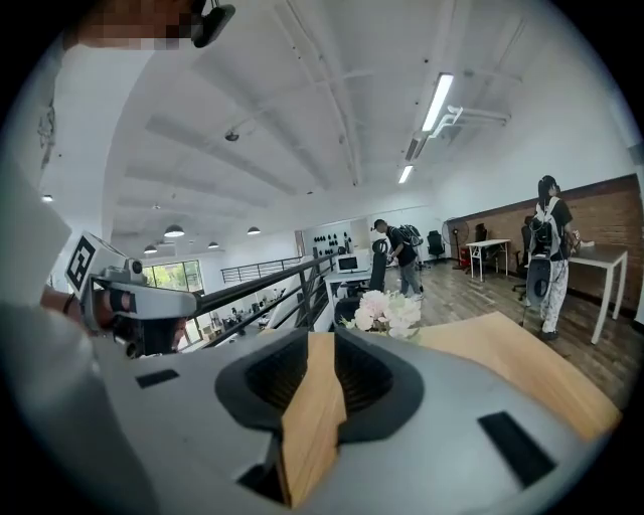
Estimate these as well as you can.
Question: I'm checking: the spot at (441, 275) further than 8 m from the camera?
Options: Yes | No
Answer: No

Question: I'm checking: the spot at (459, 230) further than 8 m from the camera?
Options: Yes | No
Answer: No

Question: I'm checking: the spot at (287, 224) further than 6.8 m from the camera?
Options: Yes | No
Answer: No

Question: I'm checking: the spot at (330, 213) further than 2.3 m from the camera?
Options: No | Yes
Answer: Yes

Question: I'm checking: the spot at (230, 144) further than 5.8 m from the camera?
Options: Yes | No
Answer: No

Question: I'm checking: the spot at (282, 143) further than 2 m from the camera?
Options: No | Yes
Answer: Yes

